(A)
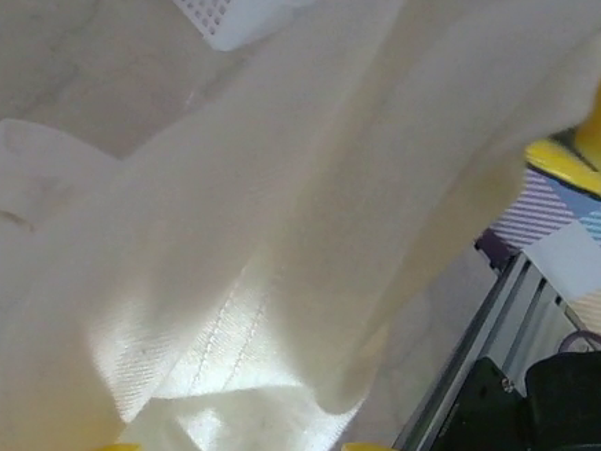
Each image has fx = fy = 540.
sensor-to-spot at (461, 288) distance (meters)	0.594
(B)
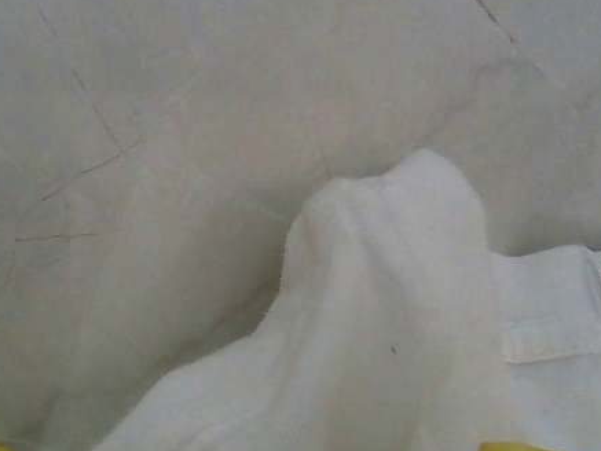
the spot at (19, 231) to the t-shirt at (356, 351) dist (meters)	0.061
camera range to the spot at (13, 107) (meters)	0.085
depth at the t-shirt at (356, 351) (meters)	0.095
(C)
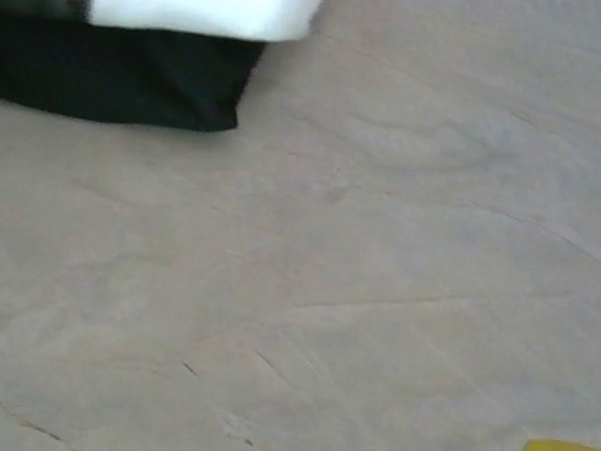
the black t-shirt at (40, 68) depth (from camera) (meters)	0.197
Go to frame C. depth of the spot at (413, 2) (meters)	0.306
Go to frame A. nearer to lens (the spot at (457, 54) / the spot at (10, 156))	spot at (457, 54)
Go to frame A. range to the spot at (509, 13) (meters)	0.070
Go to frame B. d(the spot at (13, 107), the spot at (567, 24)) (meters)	0.142
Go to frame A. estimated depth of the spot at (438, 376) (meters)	0.500
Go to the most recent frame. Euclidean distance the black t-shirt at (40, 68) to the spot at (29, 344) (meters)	0.108
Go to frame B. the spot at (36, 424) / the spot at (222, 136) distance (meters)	0.062
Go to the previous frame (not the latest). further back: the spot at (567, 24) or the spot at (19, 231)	spot at (567, 24)
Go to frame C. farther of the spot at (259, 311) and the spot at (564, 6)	spot at (564, 6)
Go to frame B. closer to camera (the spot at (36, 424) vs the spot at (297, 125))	spot at (36, 424)
